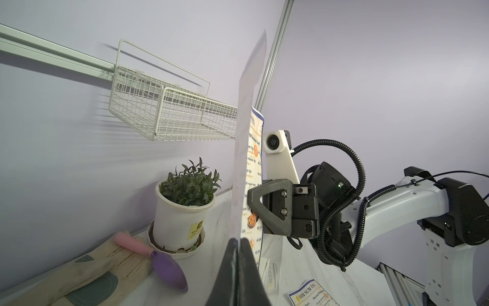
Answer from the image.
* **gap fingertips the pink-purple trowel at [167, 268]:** 388 millimetres
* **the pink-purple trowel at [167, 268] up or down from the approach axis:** Down
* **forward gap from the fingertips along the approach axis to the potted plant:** 289 millimetres
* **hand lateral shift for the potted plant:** Left 141 millimetres
